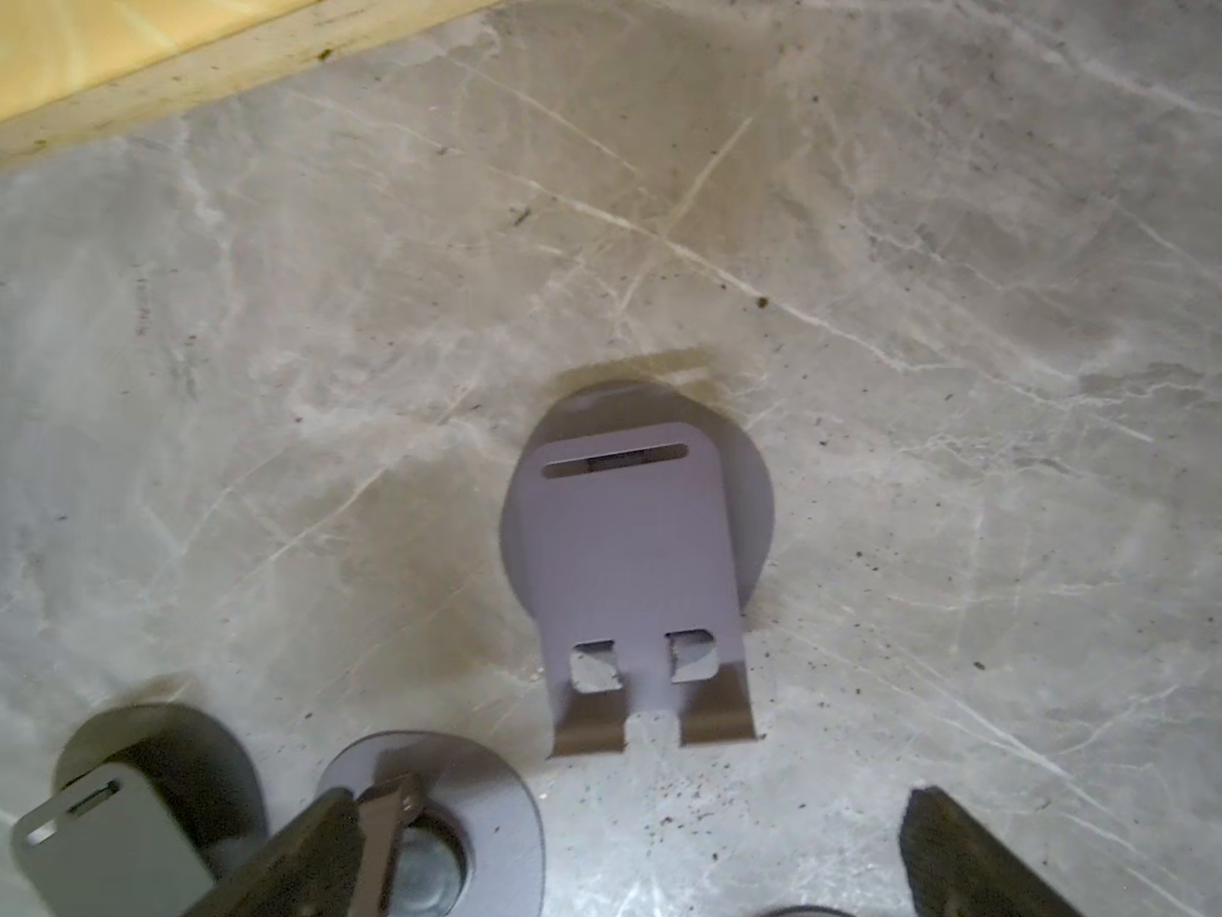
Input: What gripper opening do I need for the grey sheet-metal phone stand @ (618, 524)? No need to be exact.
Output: 6 centimetres
